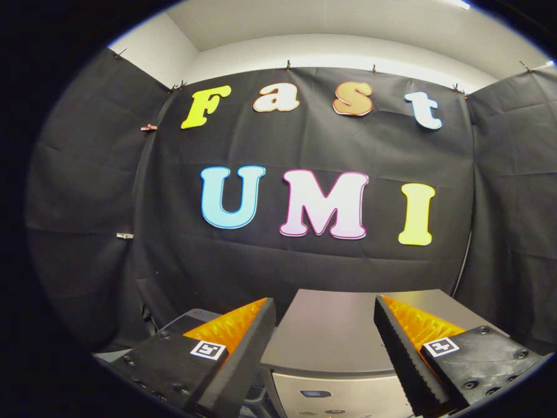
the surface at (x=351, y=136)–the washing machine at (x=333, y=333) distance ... 0.835 meters
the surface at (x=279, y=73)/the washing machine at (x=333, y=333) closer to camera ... the washing machine at (x=333, y=333)
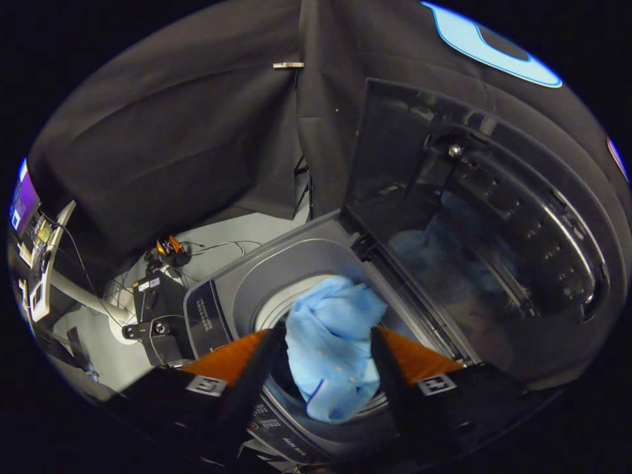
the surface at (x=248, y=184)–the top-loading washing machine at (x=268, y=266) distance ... 0.893 meters
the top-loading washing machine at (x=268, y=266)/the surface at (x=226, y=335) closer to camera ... the surface at (x=226, y=335)
